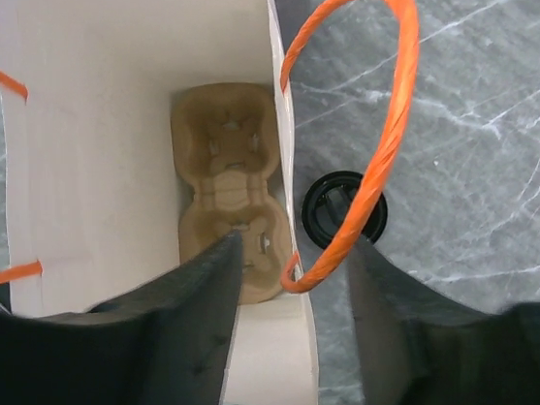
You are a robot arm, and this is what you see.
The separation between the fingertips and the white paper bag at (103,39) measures 18.0 centimetres.
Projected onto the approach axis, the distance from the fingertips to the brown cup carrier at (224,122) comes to 23.5 centimetres.
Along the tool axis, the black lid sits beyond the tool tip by 17.7 centimetres.
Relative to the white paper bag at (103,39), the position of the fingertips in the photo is lower.
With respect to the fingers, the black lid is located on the right.
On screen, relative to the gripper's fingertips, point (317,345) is lower.
